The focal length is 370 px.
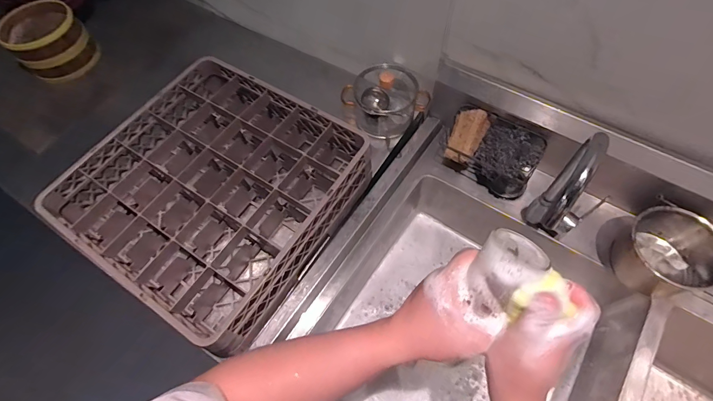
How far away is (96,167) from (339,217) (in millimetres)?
553

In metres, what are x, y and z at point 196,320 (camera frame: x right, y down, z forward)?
(-0.332, 0.248, 0.760)

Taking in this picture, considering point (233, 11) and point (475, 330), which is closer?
point (475, 330)

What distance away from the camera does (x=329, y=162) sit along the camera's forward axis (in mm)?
885

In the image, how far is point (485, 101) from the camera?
819 mm

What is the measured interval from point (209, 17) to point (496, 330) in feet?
4.262

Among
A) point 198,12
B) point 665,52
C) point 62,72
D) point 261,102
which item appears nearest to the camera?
point 665,52

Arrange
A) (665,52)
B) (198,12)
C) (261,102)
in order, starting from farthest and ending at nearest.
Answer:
(198,12) → (261,102) → (665,52)

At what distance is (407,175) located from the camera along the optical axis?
2.840ft

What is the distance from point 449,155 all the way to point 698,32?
43.5 centimetres

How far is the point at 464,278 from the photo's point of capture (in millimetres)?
384

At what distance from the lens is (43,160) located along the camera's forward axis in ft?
3.385

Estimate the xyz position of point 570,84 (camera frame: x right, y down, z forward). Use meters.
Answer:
(0.412, -0.223, 0.705)

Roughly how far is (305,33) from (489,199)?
0.800 metres

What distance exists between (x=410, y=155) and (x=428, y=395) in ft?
1.819

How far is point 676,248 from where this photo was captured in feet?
2.267

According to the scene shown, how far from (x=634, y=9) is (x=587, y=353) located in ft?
2.409

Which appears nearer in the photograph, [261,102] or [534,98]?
[534,98]

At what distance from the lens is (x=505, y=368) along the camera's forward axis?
342 mm

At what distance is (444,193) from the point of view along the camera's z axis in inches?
37.13

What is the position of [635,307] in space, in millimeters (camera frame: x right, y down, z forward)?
(564, 216, 740)

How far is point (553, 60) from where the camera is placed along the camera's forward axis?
2.295 feet

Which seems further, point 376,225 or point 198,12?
point 198,12
